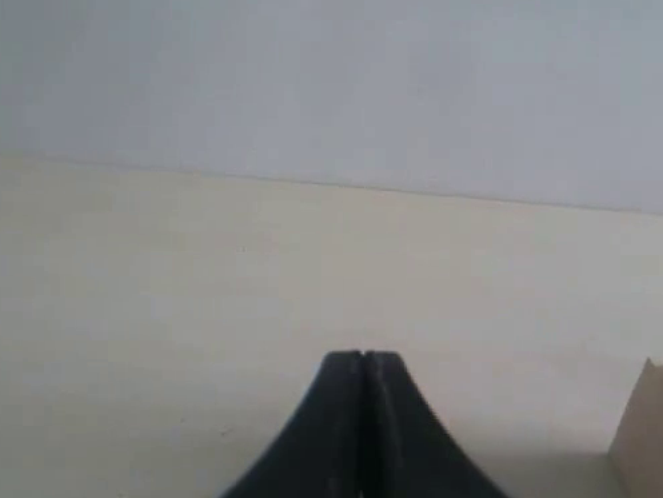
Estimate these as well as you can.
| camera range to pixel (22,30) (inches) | 25 |
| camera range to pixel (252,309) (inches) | 20 |
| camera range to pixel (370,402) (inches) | 4 |
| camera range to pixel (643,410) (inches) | 15 |
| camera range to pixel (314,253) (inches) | 23 |
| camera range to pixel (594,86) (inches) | 27 |
